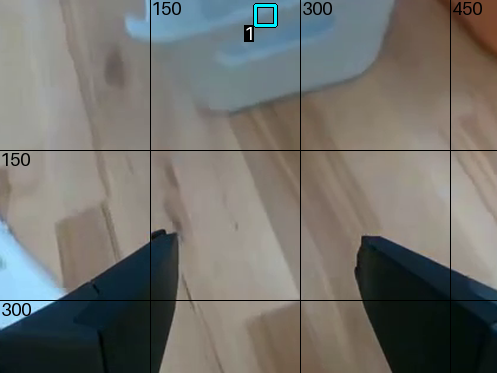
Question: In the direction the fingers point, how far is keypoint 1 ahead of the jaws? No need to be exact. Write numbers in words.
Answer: ninety millimetres

